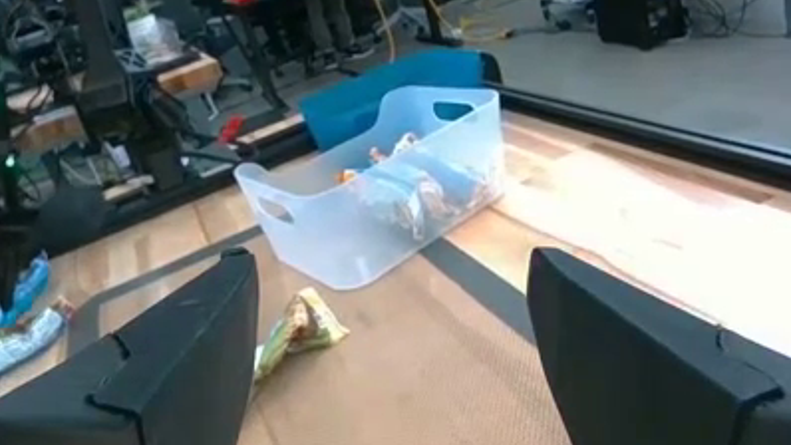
How far away from the viewer does the wrapper at (307, 328) sit?
Answer: about 41.6 centimeters
Does the end effector need a leftward or rightward shift to align with the wrapper at (307, 328)?
Answer: left
Teleop check: in the wrist view, should I jog up or down to line up with the wrapper at (307, 328), and how far?
Answer: down: 18.5 centimeters
